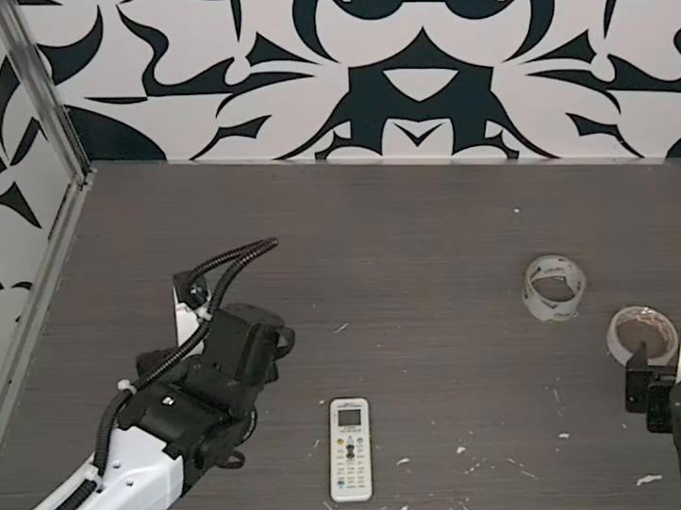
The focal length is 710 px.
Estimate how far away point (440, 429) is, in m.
0.928
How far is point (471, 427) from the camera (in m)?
0.933
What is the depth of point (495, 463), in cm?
90.2
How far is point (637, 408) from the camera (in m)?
0.746
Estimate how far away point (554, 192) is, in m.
1.248
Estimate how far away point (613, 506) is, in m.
0.865
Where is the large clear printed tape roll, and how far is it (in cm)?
(543, 309), 100.8 cm
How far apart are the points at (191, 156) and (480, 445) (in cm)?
71.3
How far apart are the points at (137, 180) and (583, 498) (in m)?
0.859
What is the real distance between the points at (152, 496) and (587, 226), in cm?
86.7
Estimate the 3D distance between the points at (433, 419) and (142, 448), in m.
0.465
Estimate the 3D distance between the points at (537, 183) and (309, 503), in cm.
66.9
